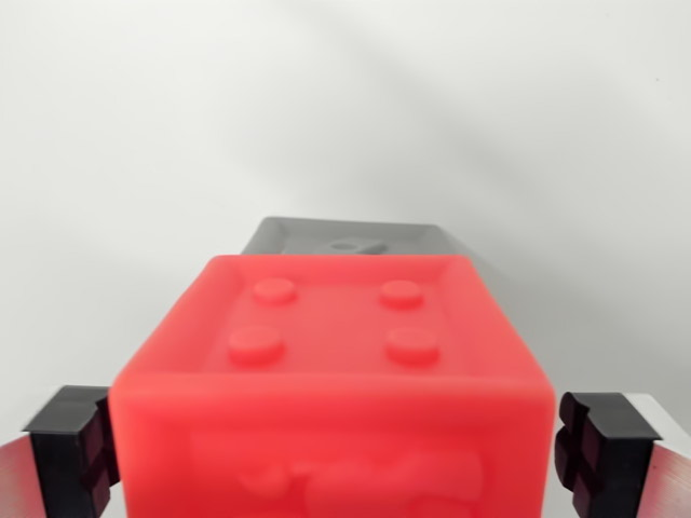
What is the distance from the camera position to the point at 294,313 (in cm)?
9.0

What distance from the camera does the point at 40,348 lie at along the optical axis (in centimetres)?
17.8

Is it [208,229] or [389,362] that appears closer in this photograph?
[389,362]

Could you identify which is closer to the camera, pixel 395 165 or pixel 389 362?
pixel 389 362

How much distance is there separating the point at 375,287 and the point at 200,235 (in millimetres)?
84

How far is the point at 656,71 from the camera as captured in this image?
155mm

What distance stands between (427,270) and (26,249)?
130 millimetres

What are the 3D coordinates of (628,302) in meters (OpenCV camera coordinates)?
(0.087, 0.013, 0.175)

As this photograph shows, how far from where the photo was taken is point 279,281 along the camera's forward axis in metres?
0.10

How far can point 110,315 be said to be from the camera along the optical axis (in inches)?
6.90

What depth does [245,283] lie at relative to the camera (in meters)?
0.10

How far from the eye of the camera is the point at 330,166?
162mm

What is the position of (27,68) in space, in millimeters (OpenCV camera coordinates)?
(-91, -54, 154)

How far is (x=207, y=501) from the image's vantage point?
0.07 meters

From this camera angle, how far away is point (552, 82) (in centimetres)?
15.6

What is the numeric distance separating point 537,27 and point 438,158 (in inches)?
1.71

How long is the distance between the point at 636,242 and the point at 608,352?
0.122 ft

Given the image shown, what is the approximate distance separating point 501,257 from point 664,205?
50 millimetres

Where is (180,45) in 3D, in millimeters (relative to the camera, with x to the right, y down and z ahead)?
(-48, -60, 152)

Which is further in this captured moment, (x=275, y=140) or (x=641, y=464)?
(x=275, y=140)

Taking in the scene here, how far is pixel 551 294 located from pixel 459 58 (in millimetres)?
77
